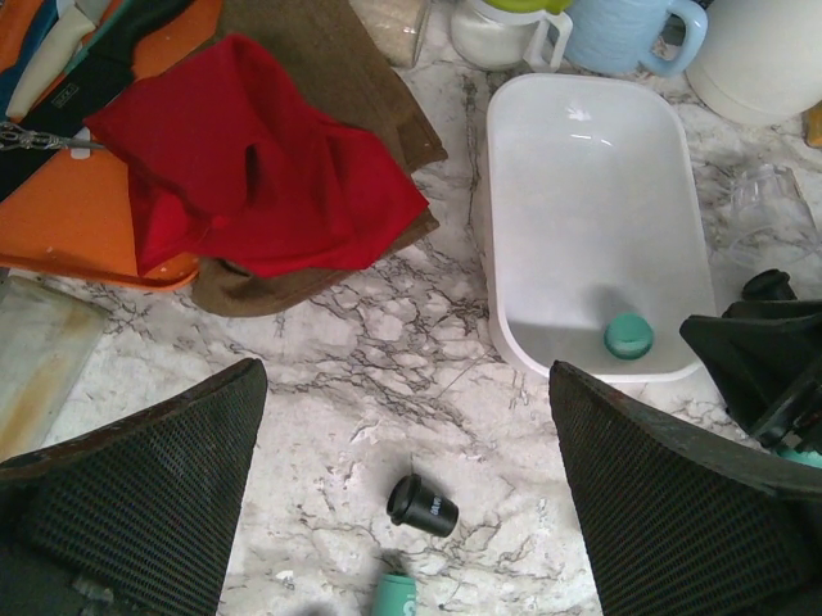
[request] To grab the blue mug, should the gripper head left or right in the camera's view?
[reply] right
[request] Sideways bump of the blue mug with the gripper: leading edge is right or left, camera view?
[reply] right
